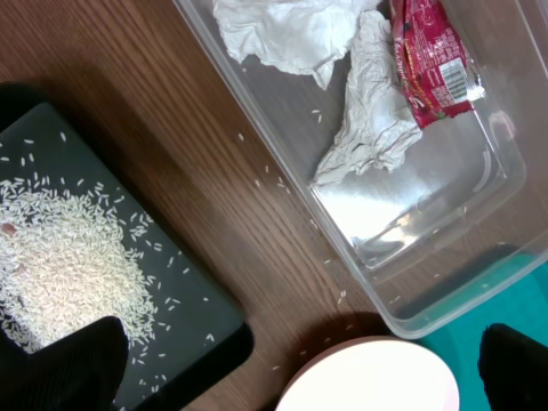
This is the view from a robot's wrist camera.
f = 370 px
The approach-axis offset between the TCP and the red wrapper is 9.1 inches.
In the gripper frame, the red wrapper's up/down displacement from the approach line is 2.0 inches up.
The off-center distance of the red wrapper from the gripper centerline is 3.8 inches to the right.
